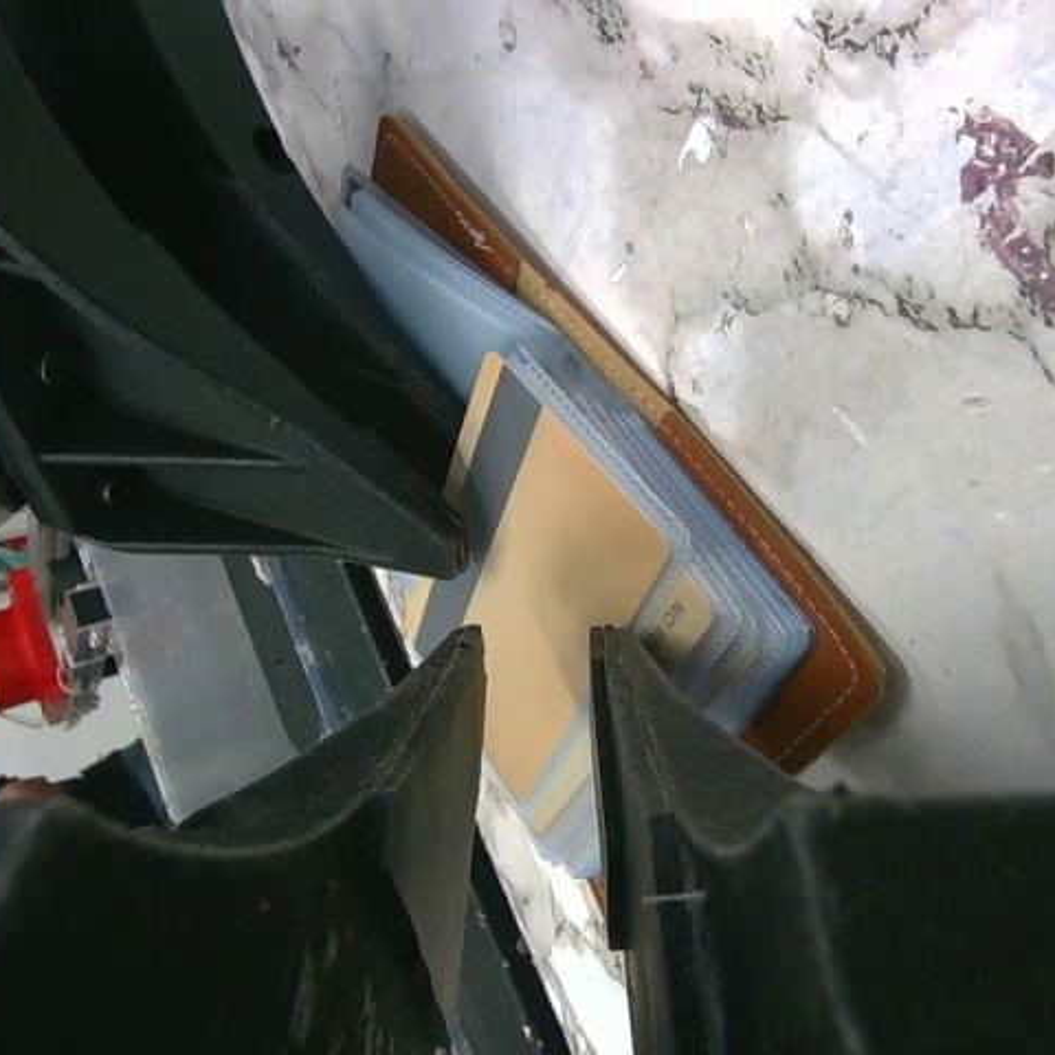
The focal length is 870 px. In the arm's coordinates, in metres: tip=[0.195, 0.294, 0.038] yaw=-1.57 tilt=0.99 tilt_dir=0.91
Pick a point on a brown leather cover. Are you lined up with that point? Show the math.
Brown leather cover: pixel (836, 686)
Going straight down, the gripper lands at: (595, 627)
Error right in the image ~ 0.044 m
Error up in the image ~ 0.002 m
Image right, in the arm's axes = (cos(yaw), sin(yaw)) = (cos(-1.57), sin(-1.57)) = (0.001, -1.000)
Image up, in the arm's axes = (-sin(yaw), cos(yaw)) = (1.000, 0.001)
Move = error right * image right + error up * image up = 0.044 * (0.001, -1.000) + 0.002 * (1.000, 0.001) = (0.002, -0.044) m
Goal = tip + move = (0.195, 0.294) + (0.002, -0.044) = (0.197, 0.250) m
Length of the move = sqrt(0.002**2 + (-0.044)**2) = 0.044 m
Lined up (within 0.02 m)? 0.044 >= 0.02, so no
